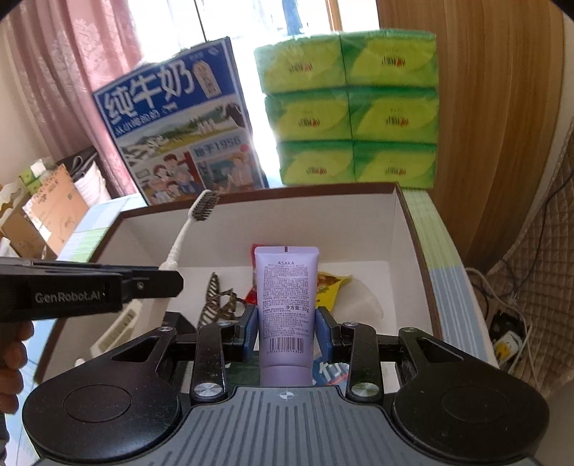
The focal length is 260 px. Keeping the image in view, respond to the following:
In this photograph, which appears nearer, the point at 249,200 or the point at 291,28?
the point at 249,200

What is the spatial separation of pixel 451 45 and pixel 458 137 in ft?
0.647

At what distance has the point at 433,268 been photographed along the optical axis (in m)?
0.298

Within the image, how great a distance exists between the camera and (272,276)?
0.149 meters

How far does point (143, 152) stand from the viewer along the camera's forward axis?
370 millimetres

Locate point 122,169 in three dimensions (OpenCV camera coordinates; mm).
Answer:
(-975, -473, 1342)

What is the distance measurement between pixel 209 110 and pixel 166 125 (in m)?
0.071

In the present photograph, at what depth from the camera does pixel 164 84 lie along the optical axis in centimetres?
30.4

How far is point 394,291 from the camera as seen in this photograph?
10.98 inches

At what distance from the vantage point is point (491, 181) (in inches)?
19.83

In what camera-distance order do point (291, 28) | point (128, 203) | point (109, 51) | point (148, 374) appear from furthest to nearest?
1. point (291, 28)
2. point (109, 51)
3. point (128, 203)
4. point (148, 374)

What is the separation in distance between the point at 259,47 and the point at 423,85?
23.7 cm

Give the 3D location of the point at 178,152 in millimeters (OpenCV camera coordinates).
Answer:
(-171, -153, 385)

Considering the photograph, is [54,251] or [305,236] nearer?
[305,236]

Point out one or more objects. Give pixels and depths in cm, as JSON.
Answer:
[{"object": "patterned hair clip", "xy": [215, 301], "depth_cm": 31.2}, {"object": "purple tube", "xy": [285, 287], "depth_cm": 14.4}]

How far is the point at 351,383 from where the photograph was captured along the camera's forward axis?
60 millimetres

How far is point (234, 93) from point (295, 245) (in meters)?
0.239

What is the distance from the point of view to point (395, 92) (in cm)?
30.0
